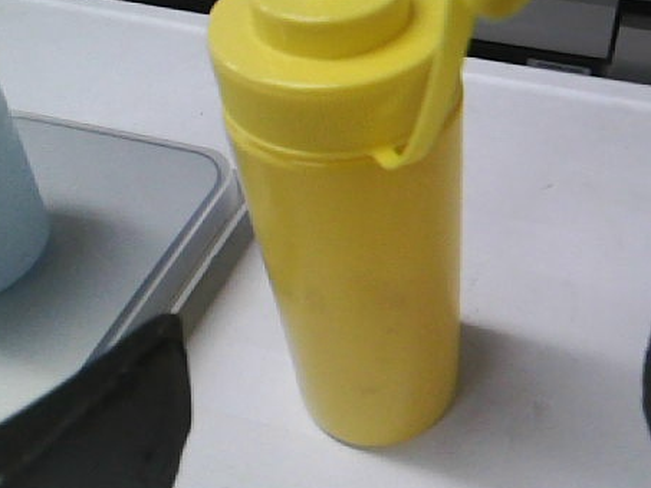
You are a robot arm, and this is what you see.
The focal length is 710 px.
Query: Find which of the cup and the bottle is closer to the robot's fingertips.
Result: Of the two candidates, the cup and the bottle, the one nearest the TCP is the bottle.
